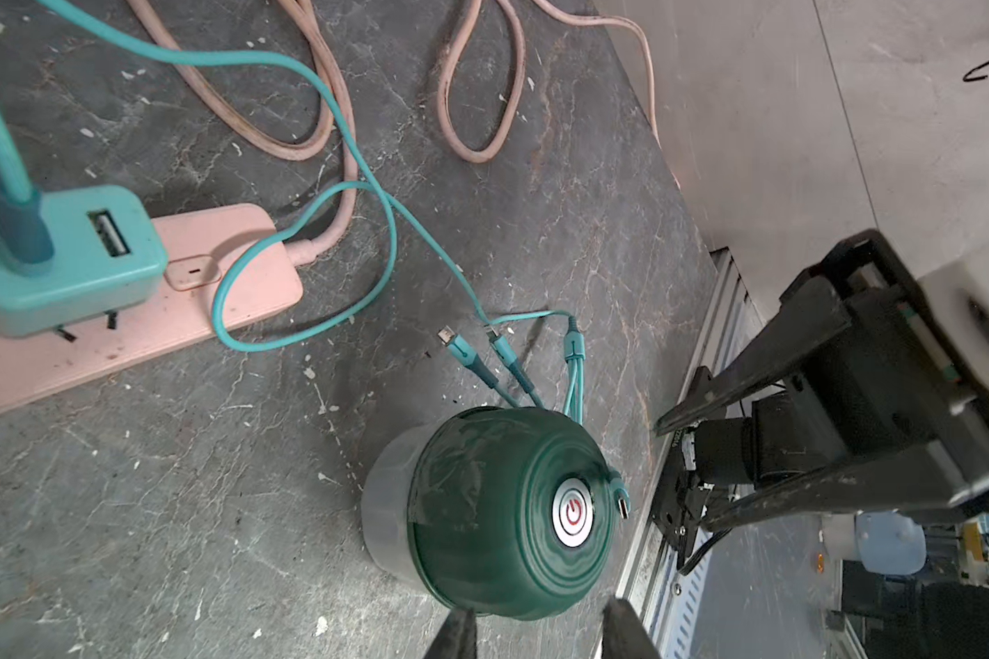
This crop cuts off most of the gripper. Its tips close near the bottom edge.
[request] Quick one: fingertip distance to the grinder, in millimetres?
[reply] 72
[request] quick check: the pink power strip left or right of the tool tip
[reply] left
[request] i need the depth for the pink power strip
Report lengths in millimetres.
[reply] 151
